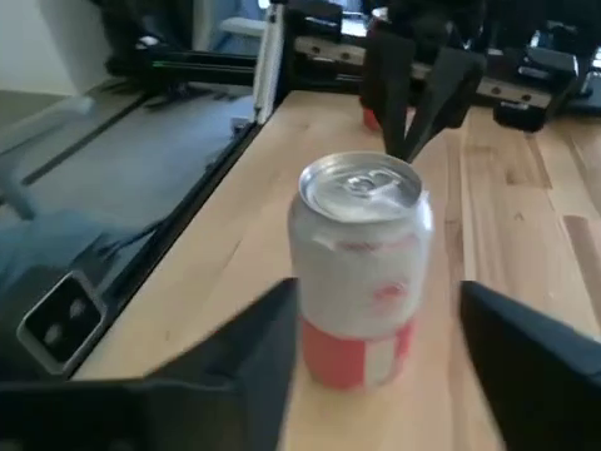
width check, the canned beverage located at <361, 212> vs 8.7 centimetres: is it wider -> no
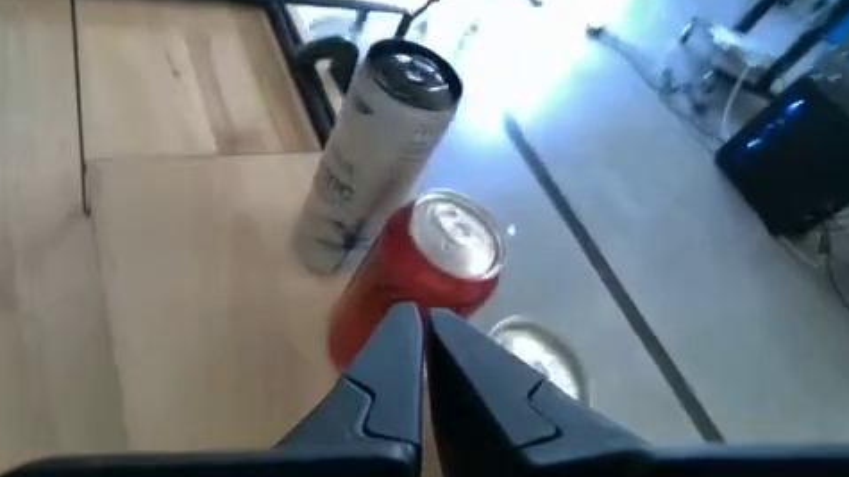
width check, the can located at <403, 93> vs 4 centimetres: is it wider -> yes
